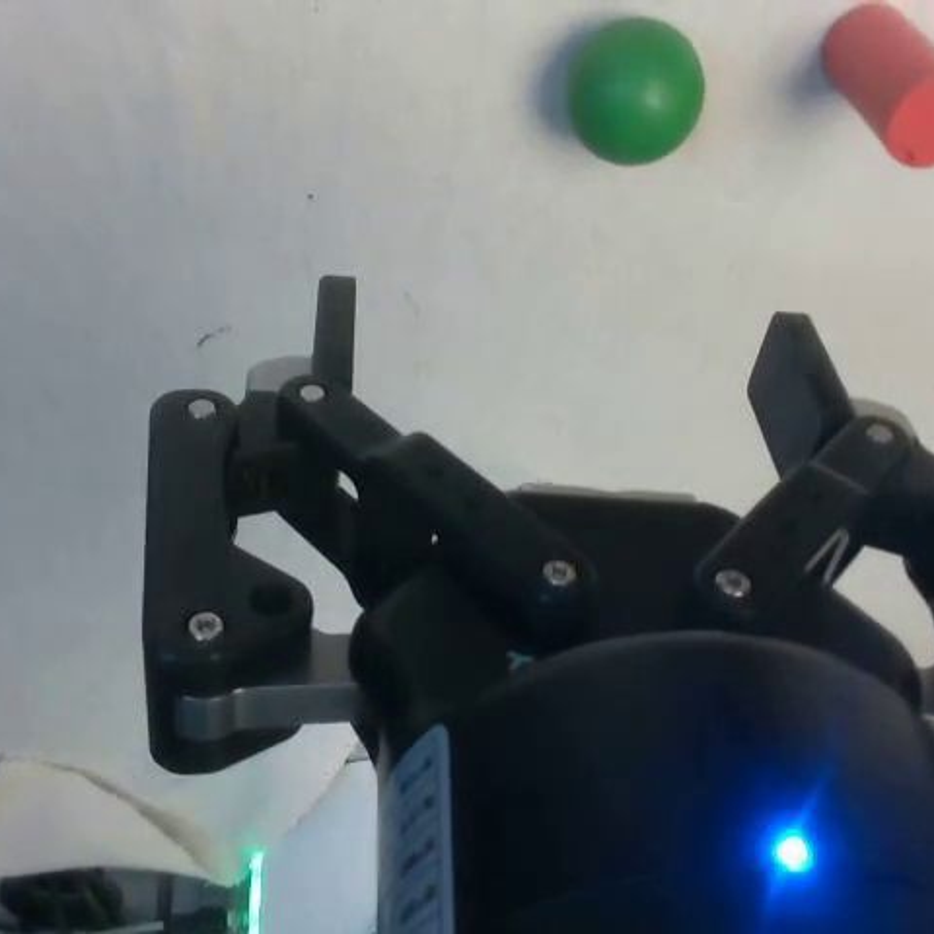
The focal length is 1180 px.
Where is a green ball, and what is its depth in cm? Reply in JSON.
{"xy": [635, 76], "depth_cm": 36.0}
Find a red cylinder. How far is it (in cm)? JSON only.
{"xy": [907, 88], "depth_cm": 34.4}
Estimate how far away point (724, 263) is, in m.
0.444
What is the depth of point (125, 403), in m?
0.476
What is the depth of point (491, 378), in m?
0.475
